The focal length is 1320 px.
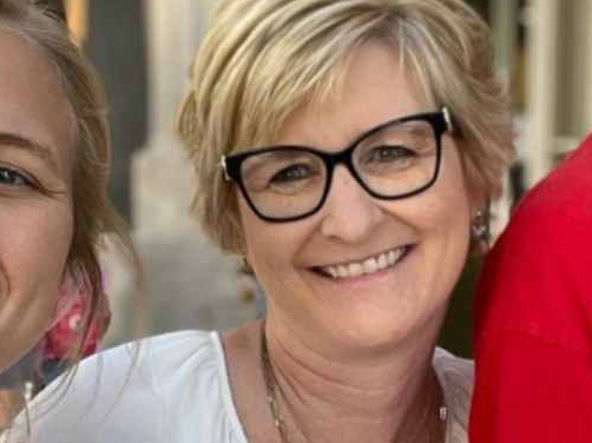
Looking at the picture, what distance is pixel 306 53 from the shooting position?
1639 millimetres

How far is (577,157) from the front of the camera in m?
1.65

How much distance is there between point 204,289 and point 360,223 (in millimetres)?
4605

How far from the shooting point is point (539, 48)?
5542mm

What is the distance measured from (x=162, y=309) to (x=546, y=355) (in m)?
5.02

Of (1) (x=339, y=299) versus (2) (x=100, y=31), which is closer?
(1) (x=339, y=299)

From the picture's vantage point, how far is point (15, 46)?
4.29 ft

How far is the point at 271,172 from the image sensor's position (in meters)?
1.70

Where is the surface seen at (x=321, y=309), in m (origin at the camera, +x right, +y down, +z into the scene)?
(0.03, 0.11, 1.68)

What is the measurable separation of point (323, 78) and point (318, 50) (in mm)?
35

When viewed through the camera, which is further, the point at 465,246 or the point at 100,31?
the point at 100,31

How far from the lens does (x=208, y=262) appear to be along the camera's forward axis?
20.4 feet

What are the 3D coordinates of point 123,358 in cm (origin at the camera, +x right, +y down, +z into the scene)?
(-23, 19, 178)

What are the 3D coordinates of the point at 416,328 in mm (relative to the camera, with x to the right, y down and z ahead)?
(155, 137, 1686)

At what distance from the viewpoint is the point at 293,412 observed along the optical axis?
1.75 meters

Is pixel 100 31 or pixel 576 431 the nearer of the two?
pixel 576 431

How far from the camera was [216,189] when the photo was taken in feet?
5.87

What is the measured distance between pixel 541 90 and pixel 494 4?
3.23 feet

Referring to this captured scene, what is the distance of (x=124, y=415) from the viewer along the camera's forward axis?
1.70m

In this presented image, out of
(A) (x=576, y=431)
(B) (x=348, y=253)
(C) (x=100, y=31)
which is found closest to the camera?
(A) (x=576, y=431)

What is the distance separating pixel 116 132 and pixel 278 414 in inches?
241

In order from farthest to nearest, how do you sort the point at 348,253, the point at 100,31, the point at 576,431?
the point at 100,31
the point at 348,253
the point at 576,431

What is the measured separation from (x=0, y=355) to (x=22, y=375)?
1142 mm
